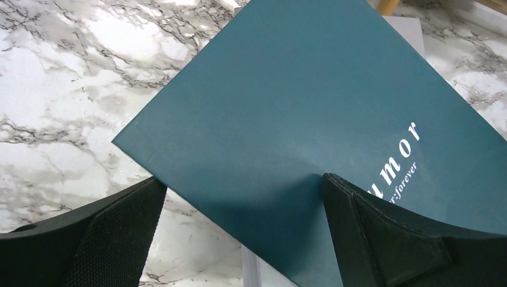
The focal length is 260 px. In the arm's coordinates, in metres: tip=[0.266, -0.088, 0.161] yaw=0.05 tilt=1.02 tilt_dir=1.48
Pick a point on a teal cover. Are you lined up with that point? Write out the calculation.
Teal cover: at (307, 97)
Where the gripper would land if it went straight down: (243, 178)
Gap right in the image ≈ 0.037 m
Gap up in the image ≈ 0.048 m
Image right, in the arm's axes = (cos(yaw), sin(yaw)) = (cos(0.05), sin(0.05)) = (0.999, 0.050)
Image up, in the arm's axes = (-sin(yaw), cos(yaw)) = (-0.050, 0.999)
Move = gap right × image right + gap up × image up = 0.037 × (0.999, 0.050) + 0.048 × (-0.050, 0.999) = (0.035, 0.050) m
New position = tip + move = (0.266, -0.088) + (0.035, 0.050) = (0.301, -0.038) m
Distance to move = √(0.035² + 0.050²) = 0.061 m
Lined up (within 0.02 m)? 0.061 ≥ 0.02, so no
